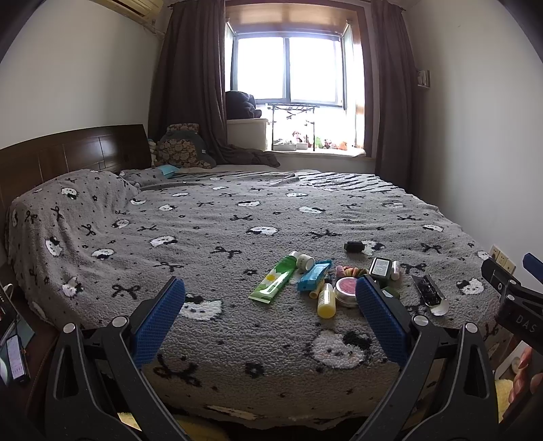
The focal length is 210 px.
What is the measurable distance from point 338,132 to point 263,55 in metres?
1.390

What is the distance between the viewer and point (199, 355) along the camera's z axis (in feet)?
0.828

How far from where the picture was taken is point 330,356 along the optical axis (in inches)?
9.83

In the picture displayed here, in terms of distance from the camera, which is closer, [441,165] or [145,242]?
[145,242]

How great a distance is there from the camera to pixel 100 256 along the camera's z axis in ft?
1.526

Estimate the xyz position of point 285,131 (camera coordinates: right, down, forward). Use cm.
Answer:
(14.8, -100.2, 227.7)

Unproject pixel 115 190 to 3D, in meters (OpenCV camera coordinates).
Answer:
(-0.756, -0.134, 0.792)

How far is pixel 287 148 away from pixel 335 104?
39.84 inches

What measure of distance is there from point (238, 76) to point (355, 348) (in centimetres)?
279.9

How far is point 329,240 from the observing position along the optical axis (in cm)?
57.1

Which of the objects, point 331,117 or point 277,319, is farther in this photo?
point 331,117

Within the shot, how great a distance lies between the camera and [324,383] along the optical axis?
224 mm

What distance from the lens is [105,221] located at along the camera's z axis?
2.223 feet

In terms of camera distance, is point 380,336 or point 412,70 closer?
point 380,336

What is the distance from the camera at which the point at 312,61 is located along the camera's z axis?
207.1 cm

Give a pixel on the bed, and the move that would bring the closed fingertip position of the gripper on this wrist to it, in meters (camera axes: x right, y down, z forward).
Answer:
[238,231], offset (-0.107, 0.005, 0.514)

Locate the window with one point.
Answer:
(288, 71)

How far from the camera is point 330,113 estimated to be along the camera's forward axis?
2.296 m

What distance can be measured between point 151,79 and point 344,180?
200.6cm
